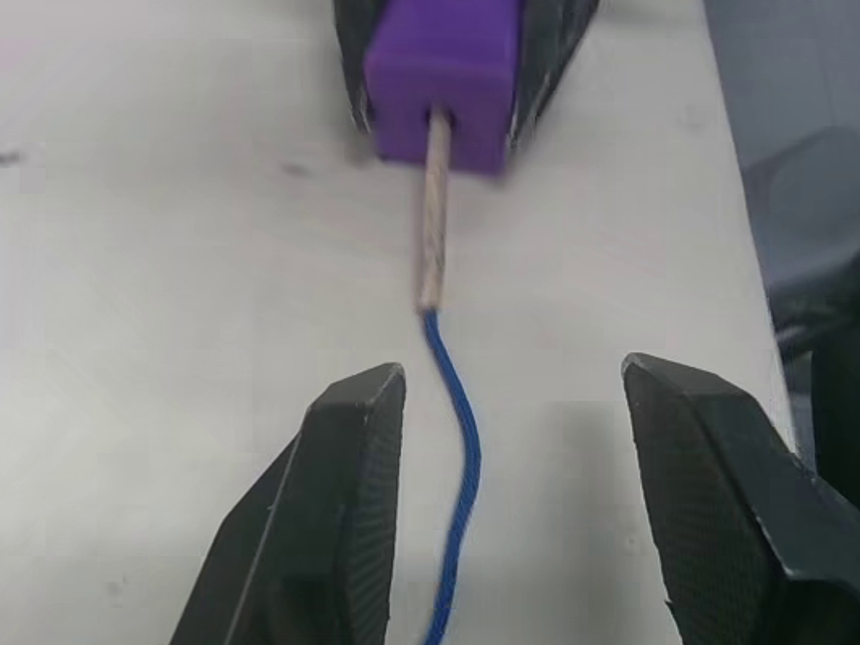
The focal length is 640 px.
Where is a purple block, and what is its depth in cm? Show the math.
Pixel: (443, 49)
Endpoints: (366, 59), (515, 80)
Span in pixels = √((515 − 366)² + (80 − 59)²) = 150 px
Physical span ≈ 3.2 cm
Distance from the camera = focal length × physical span ÷ span in pixels = 640 × 3.2 ÷ 150 = 13.7 cm
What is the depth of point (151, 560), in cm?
10.8
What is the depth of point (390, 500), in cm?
8.4
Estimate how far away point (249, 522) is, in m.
0.066
